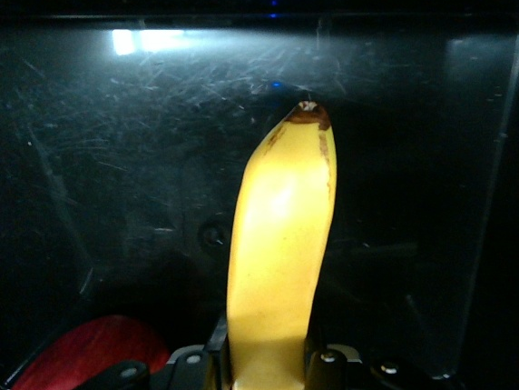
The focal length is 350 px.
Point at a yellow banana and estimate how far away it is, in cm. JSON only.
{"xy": [277, 238], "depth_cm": 11.5}
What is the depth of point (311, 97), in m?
0.17
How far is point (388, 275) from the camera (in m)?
0.20
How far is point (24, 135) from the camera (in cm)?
17.0
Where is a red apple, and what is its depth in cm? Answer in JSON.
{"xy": [76, 363], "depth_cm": 16.4}
